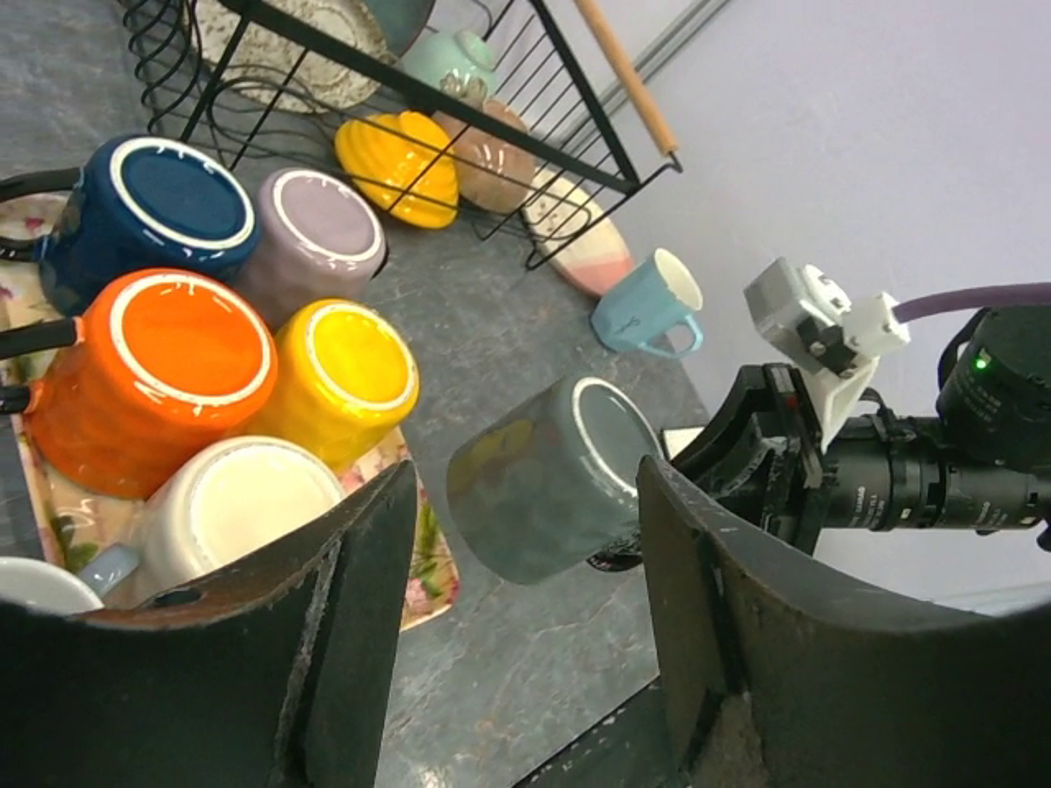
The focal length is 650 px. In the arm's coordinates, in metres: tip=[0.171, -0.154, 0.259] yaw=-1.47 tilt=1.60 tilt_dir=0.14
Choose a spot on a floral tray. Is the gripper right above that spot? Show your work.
Floral tray: pixel (78, 521)
Spot straight below the gripper: (159, 715)
Error right in the picture ≈ -0.066 m
Error up in the picture ≈ 0.071 m
Picture right, in the arm's axes = (cos(yaw), sin(yaw)) = (cos(-1.47), sin(-1.47)) = (0.101, -0.995)
Picture up, in the arm's axes = (-sin(yaw), cos(yaw)) = (0.995, 0.101)
Move = error right × picture right + error up × picture up = -0.066 × (0.101, -0.995) + 0.071 × (0.995, 0.101) = (0.064, 0.073) m
New position = tip + move = (0.171, -0.154) + (0.064, 0.073) = (0.235, -0.081) m
Length of the move = √(0.064² + 0.073²) = 0.097 m
Lined up (within 0.02 m)? 0.097 ≥ 0.02, so no
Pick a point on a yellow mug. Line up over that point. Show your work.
Yellow mug: pixel (348, 378)
Spot straight below the gripper: (159, 715)
Error right in the picture ≈ 0.010 m
Error up in the picture ≈ 0.152 m
Picture right, in the arm's axes = (cos(yaw), sin(yaw)) = (cos(-1.47), sin(-1.47)) = (0.101, -0.995)
Picture up, in the arm's axes = (-sin(yaw), cos(yaw)) = (0.995, 0.101)
Move = error right × picture right + error up × picture up = 0.010 × (0.101, -0.995) + 0.152 × (0.995, 0.101) = (0.152, 0.005) m
New position = tip + move = (0.171, -0.154) + (0.152, 0.005) = (0.323, -0.149) m
Length of the move = √(0.152² + 0.005²) = 0.152 m
Lined up before moving (within 0.02 m)? 0.152 ≥ 0.02, so no
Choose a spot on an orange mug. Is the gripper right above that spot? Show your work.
Orange mug: pixel (166, 368)
Spot straight below the gripper: (159, 715)
Error right in the picture ≈ -0.069 m
Error up in the picture ≈ 0.105 m
Picture right, in the arm's axes = (cos(yaw), sin(yaw)) = (cos(-1.47), sin(-1.47)) = (0.101, -0.995)
Picture up, in the arm's axes = (-sin(yaw), cos(yaw)) = (0.995, 0.101)
Move = error right × picture right + error up × picture up = -0.069 × (0.101, -0.995) + 0.105 × (0.995, 0.101) = (0.098, 0.079) m
New position = tip + move = (0.171, -0.154) + (0.098, 0.079) = (0.269, -0.075) m
Length of the move = √(0.098² + 0.079²) = 0.126 m
Lined up (within 0.02 m)? 0.126 ≥ 0.02, so no
